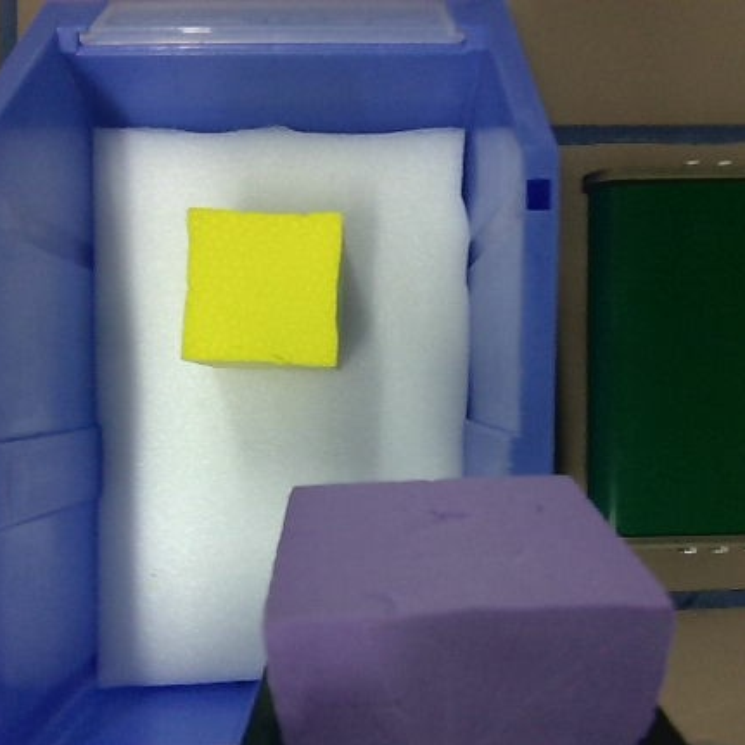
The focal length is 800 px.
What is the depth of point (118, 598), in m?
0.37
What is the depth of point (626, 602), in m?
0.11
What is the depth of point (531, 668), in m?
0.11
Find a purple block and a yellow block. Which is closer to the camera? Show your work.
Purple block: pixel (469, 635), depth ≈ 11.2 cm
Yellow block: pixel (265, 268), depth ≈ 30.8 cm
Depths: 11.2 < 30.8
Closer to the camera: purple block
